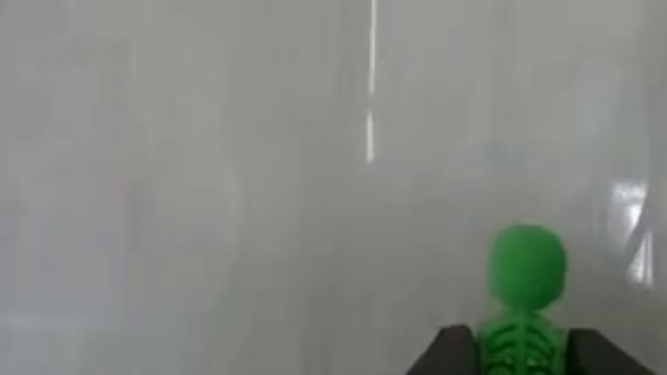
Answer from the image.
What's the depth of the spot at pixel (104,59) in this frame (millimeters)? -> 144 millimeters
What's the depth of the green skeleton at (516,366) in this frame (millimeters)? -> 103 millimeters
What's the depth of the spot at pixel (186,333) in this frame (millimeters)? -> 132 millimeters
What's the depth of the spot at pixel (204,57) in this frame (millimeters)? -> 139 millimeters
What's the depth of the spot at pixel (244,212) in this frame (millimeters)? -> 133 millimeters
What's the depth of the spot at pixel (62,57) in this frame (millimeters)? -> 146 millimeters
